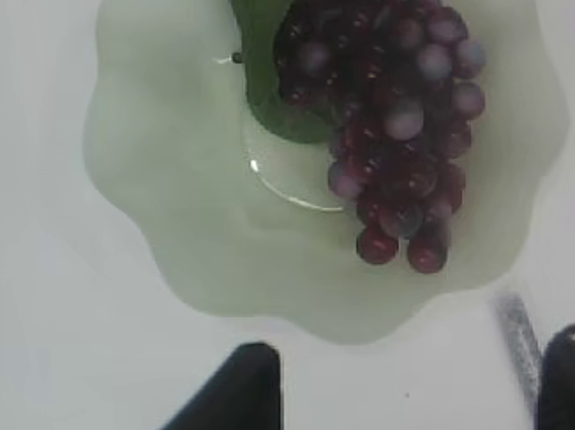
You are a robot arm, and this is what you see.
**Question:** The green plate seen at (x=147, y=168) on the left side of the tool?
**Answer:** yes

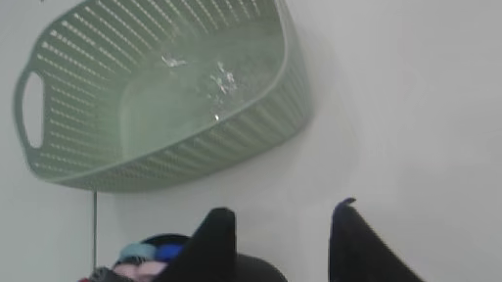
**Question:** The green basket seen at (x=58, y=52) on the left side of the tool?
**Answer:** yes

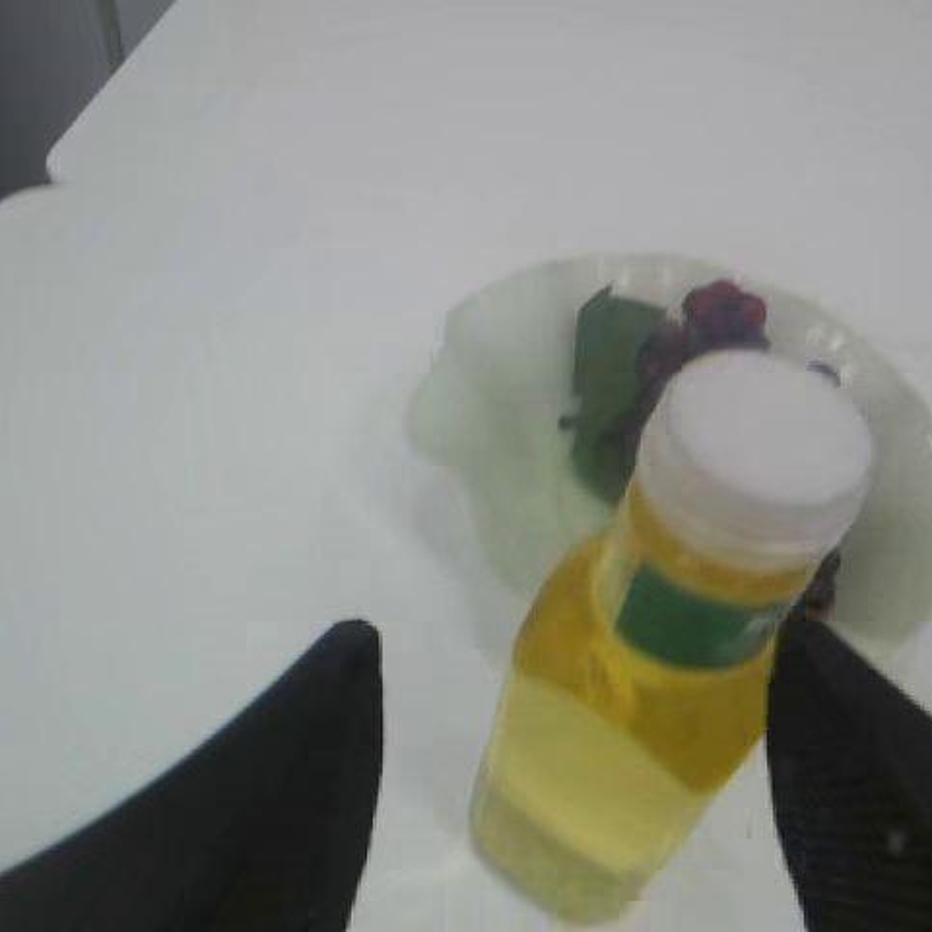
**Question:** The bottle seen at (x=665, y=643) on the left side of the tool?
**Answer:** no

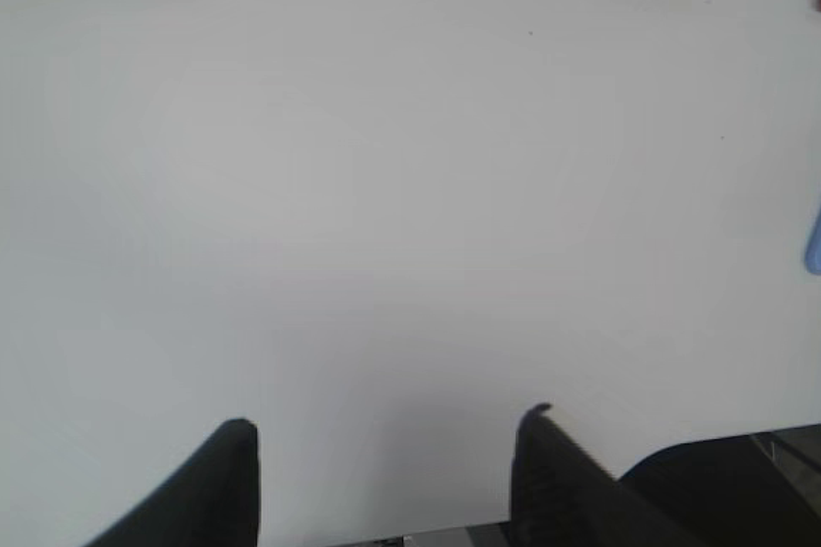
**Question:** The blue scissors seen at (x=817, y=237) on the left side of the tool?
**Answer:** no

